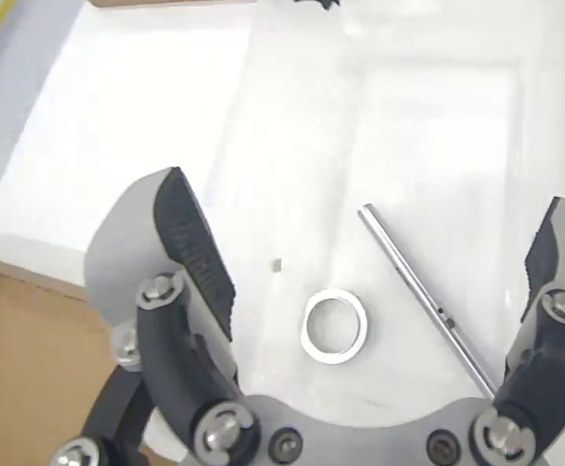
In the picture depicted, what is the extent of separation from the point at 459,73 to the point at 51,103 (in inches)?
17.09

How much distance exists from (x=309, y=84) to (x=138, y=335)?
278 millimetres

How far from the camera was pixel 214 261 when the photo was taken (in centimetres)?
12.0

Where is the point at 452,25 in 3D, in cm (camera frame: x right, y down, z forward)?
(13.9, -17.1, 27.8)

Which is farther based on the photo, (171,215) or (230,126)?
(230,126)

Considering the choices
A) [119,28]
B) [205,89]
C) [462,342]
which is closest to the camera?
[462,342]

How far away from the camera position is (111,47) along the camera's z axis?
42.4 cm

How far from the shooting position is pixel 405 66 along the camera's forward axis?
0.29m

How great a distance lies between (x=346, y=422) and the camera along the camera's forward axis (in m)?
0.26

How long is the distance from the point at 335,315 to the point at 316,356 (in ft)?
0.10

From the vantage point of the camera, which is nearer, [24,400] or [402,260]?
[402,260]

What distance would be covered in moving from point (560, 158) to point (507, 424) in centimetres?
24.5

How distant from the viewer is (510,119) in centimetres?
25.0

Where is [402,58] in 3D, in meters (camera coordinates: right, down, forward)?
(0.099, -0.145, 0.290)

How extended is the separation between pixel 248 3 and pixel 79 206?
0.856 ft

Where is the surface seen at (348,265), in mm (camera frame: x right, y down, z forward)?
(48, 24, 280)

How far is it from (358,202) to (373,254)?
41 mm

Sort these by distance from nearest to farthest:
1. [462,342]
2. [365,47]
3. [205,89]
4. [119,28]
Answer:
1. [462,342]
2. [365,47]
3. [205,89]
4. [119,28]

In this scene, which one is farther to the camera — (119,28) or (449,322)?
(119,28)

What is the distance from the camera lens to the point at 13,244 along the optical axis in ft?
1.34

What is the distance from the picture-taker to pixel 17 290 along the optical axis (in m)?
0.40

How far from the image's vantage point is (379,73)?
29.6 cm

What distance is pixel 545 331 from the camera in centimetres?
7.4
